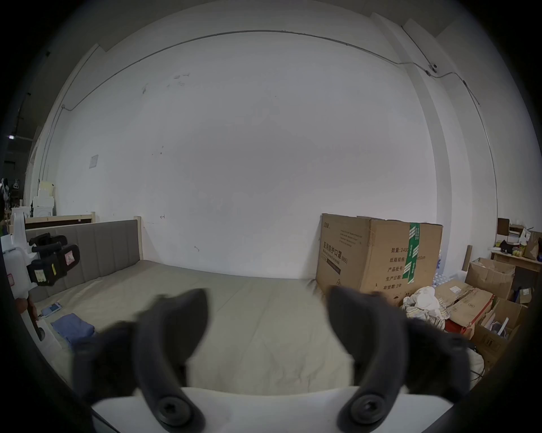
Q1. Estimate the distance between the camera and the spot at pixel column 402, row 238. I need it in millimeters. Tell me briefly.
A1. Approximately 516 mm.

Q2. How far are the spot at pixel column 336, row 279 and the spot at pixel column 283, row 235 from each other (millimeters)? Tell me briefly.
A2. Estimated: 499 mm.

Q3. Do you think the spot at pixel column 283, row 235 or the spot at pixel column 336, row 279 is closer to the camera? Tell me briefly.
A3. The spot at pixel column 336, row 279, it seems.

